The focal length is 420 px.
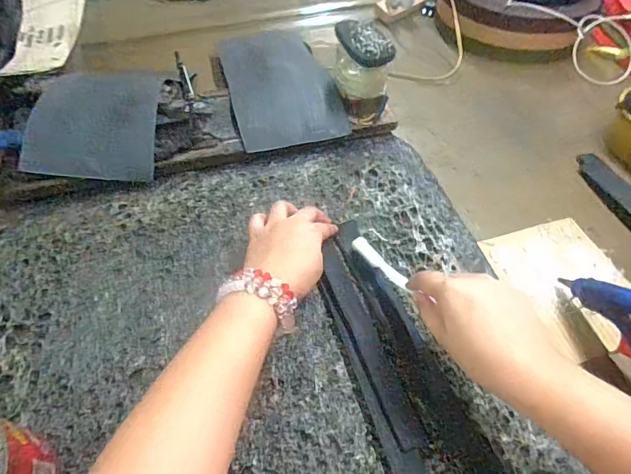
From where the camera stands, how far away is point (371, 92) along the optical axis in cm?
54.1

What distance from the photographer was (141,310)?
414 mm

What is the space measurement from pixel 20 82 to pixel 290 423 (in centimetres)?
53.7

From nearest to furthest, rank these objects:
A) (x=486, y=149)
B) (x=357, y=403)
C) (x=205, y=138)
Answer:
1. (x=357, y=403)
2. (x=205, y=138)
3. (x=486, y=149)

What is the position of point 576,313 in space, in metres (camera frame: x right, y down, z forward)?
(0.265, 0.077, 0.422)

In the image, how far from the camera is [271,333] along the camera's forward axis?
1.059ft

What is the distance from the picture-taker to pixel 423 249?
456 millimetres

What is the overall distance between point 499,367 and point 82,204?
0.468 metres

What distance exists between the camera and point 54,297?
0.419m

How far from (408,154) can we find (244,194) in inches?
8.75

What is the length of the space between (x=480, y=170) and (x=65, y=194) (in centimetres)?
52.8

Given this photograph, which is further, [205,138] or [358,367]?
[205,138]

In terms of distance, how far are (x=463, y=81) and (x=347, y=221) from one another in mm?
362

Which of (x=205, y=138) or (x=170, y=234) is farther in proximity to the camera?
(x=205, y=138)

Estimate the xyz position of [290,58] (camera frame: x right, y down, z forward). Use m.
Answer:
(-0.036, -0.261, 0.607)

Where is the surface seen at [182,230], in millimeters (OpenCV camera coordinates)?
(-151, -7, 472)

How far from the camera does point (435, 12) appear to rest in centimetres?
78.9

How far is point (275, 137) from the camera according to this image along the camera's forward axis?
0.547m

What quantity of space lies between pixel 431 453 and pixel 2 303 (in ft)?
1.399

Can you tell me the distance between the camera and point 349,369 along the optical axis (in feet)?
1.244

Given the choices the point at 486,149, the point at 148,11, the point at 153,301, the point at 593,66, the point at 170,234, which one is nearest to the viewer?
the point at 153,301

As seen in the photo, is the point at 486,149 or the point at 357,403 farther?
the point at 486,149

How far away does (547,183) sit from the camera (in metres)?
0.553
